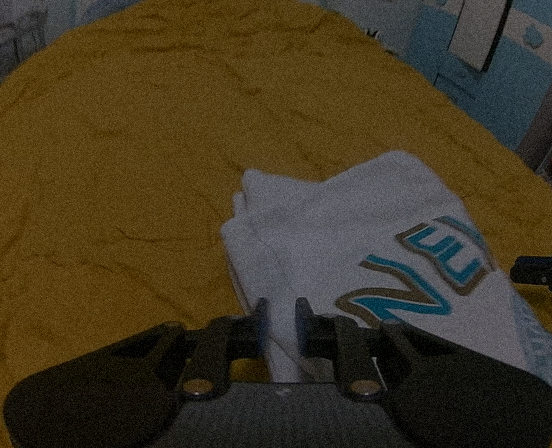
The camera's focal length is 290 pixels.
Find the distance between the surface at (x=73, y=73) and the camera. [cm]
57.5cm
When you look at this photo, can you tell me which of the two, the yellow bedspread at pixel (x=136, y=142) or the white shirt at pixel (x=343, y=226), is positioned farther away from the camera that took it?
The yellow bedspread
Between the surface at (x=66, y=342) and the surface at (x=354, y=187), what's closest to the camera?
The surface at (x=66, y=342)
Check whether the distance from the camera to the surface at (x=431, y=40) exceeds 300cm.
No
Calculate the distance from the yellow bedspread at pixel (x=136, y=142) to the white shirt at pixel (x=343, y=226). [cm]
27.9cm
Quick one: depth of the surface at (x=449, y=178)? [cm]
36.6cm
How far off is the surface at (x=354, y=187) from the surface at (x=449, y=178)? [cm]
21.0cm
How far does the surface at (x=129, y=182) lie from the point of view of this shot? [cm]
27.5cm
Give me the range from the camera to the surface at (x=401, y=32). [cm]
158.5cm
